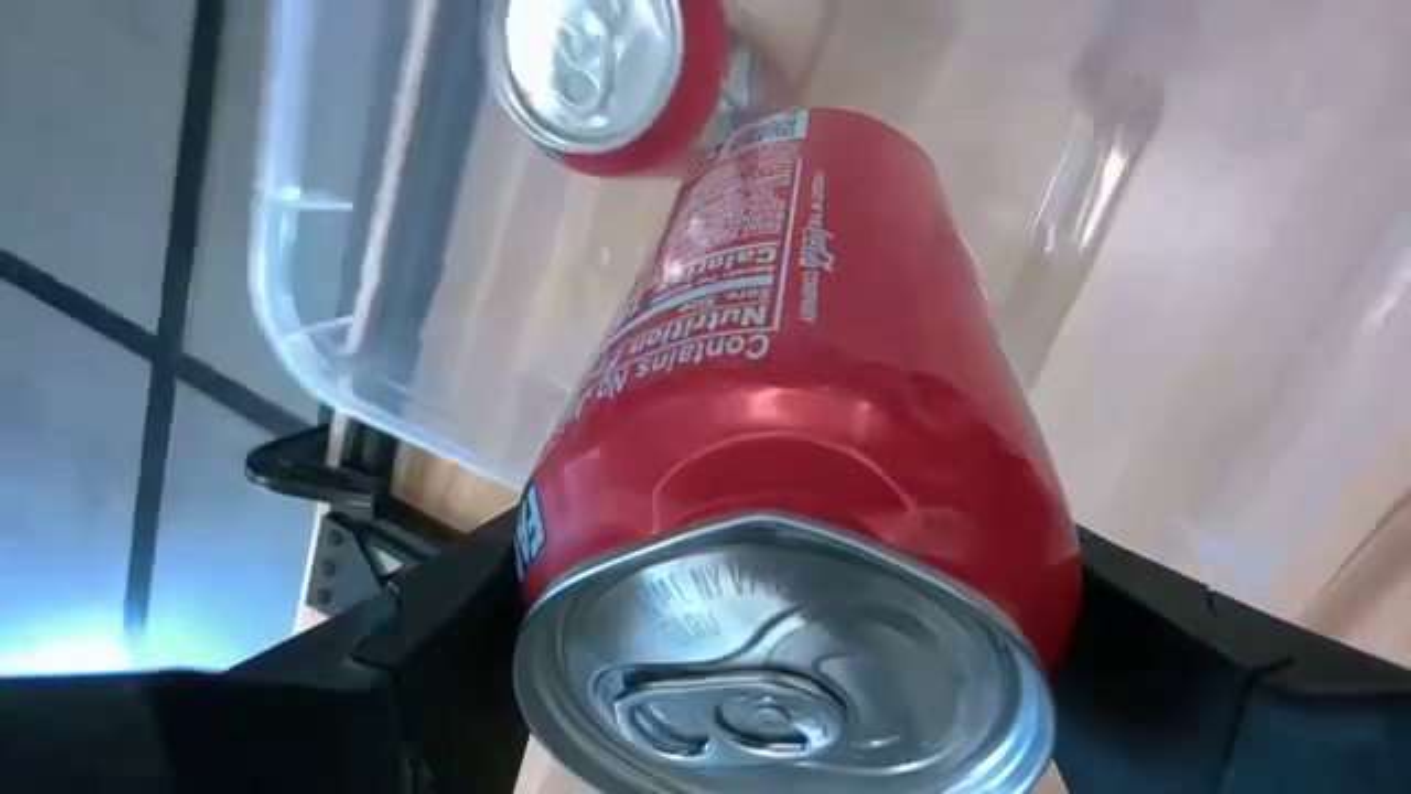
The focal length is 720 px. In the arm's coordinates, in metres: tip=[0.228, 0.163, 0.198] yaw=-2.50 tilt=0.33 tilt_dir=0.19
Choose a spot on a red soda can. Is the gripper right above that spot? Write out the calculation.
Red soda can: pixel (801, 570)
Going straight down, the gripper lands at: (777, 529)
Error right in the image ≈ 0.011 m
Error up in the image ≈ 0.013 m (measured in the arm's xy plane; from this camera angle, the point appears below the landing spot)
Image right, in the arm's axes = (cos(yaw), sin(yaw)) = (cos(-2.50), sin(-2.50)) = (-0.801, -0.598)
Image up, in the arm's axes = (-sin(yaw), cos(yaw)) = (0.598, -0.801)
Move = error right · image right + error up · image up = 0.011 · (-0.801, -0.598) + 0.013 · (0.598, -0.801) = (-0.001, -0.017) m
Goal = tip + move = (0.228, 0.163) + (-0.001, -0.017) = (0.227, 0.146) m
Length of the move = √((-0.001)² + (-0.017)²) = 0.017 m
Lined up (within 0.02 m)? 0.017 < 0.02, so yes
